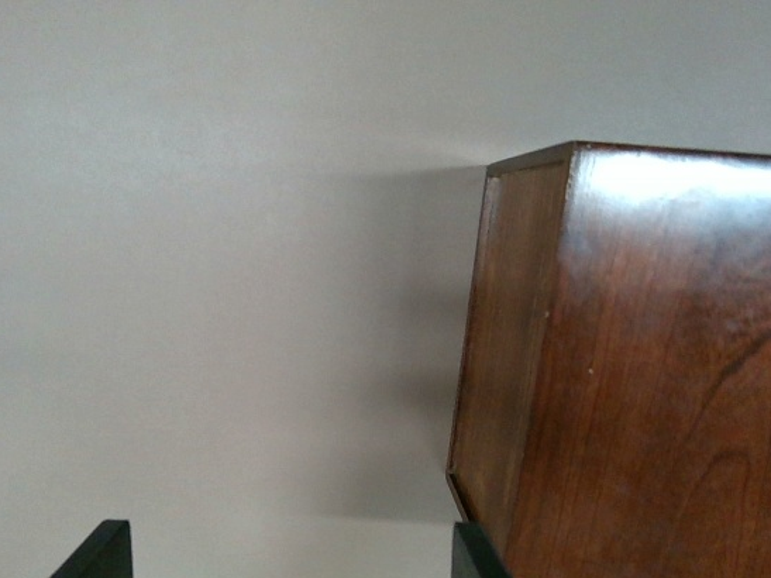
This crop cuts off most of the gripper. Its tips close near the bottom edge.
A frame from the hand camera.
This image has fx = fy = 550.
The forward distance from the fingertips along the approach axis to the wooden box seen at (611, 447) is 23 cm.
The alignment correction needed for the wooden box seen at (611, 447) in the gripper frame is 22 cm right and 3 cm down.
